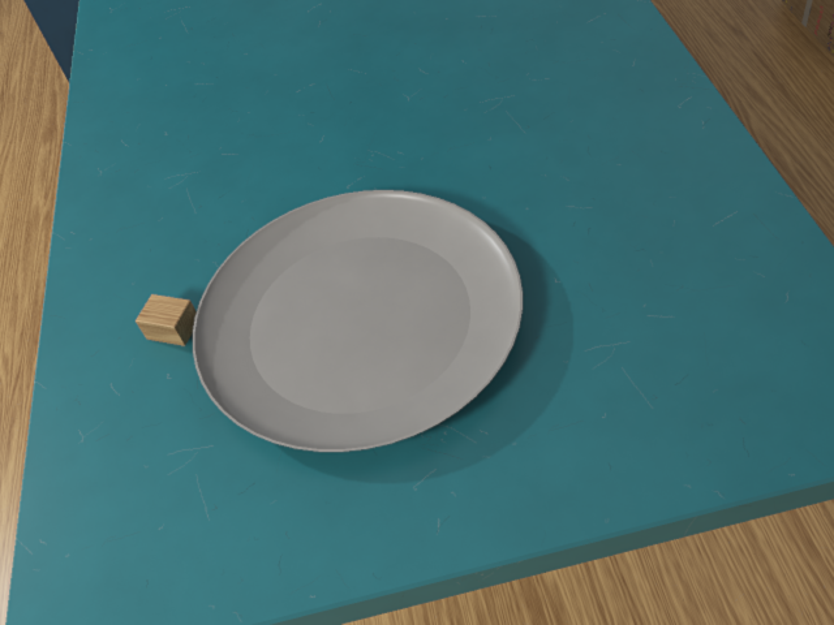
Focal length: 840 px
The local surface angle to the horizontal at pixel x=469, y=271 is 15 deg.
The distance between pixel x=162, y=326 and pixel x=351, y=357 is 14 cm.
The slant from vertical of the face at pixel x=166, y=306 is 90 deg.
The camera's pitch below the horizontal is 50 deg.
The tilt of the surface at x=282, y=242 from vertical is 71 deg.
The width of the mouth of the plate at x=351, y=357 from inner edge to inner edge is 23 cm.
